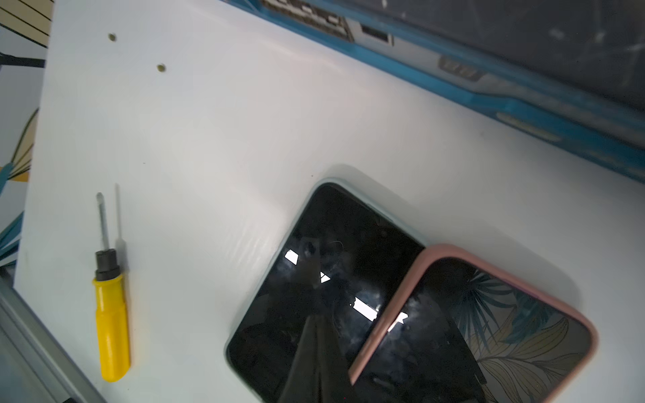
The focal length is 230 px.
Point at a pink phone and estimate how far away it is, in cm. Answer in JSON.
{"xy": [471, 338], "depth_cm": 10.6}
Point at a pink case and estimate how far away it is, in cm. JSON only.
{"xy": [435, 252], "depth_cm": 10.4}
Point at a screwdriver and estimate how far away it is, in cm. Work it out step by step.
Position in the image: (108, 280)
Edge pixels: (100, 192), (117, 380)
Apparent size = sqrt((117 - 100)**2 + (380 - 192)**2) = 189 px
True size ~ 15.7 cm
Depth = focal length * true size / apparent size = 230 * 15.7 / 189 = 19.1 cm
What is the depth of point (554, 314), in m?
0.095
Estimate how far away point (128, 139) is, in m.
0.184
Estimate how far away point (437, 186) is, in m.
0.114
